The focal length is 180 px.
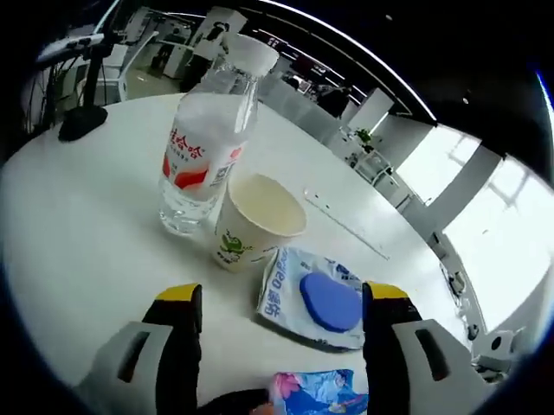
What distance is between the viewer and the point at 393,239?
538 millimetres

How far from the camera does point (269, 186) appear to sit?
0.17 m

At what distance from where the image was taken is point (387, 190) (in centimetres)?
289.4

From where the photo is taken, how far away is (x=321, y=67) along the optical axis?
2.41 m

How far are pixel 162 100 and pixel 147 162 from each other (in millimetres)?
255

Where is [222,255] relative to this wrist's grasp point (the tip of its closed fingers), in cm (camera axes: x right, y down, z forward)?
(-5.1, -0.5, 3.1)

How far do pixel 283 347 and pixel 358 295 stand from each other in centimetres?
14.7

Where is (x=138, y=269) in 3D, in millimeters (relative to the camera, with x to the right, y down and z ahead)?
(-124, 55, 115)

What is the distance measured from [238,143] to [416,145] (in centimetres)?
475.3

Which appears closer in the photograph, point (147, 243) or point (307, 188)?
point (147, 243)

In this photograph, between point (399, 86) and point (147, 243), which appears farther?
point (399, 86)

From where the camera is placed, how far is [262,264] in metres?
0.20

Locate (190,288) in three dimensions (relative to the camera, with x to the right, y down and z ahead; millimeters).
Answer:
(-54, 49, 90)

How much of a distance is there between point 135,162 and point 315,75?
3.25 m

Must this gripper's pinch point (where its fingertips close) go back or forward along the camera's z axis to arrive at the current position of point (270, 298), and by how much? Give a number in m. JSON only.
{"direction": "forward", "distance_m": 0.032}

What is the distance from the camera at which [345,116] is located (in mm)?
4724

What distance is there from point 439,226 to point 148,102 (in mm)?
3187

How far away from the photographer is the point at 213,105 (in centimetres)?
9.2

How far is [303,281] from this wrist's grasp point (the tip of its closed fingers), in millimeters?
90

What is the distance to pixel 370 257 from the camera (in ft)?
1.18

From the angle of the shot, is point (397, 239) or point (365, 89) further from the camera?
point (365, 89)

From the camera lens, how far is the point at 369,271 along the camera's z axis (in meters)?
0.32

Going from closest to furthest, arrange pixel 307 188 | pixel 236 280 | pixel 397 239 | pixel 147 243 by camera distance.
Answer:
pixel 147 243 → pixel 236 280 → pixel 307 188 → pixel 397 239

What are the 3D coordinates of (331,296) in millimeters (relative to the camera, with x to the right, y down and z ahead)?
(62, 115, 203)

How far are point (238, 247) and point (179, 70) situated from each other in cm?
408.4

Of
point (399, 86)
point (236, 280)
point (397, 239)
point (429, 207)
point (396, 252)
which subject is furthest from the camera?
point (399, 86)

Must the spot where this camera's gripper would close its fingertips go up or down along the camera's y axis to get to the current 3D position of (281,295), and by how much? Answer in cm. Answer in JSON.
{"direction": "down", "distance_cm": 4.1}
